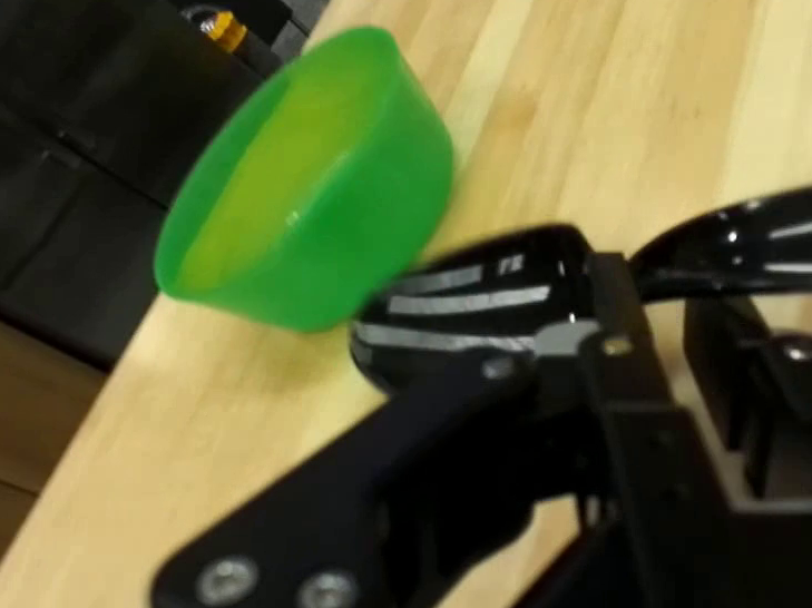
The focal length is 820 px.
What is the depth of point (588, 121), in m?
0.27
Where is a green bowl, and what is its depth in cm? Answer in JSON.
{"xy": [382, 215], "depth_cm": 26.3}
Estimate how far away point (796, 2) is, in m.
0.23
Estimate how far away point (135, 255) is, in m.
2.24
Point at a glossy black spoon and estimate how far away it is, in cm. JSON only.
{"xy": [460, 304], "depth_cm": 18.2}
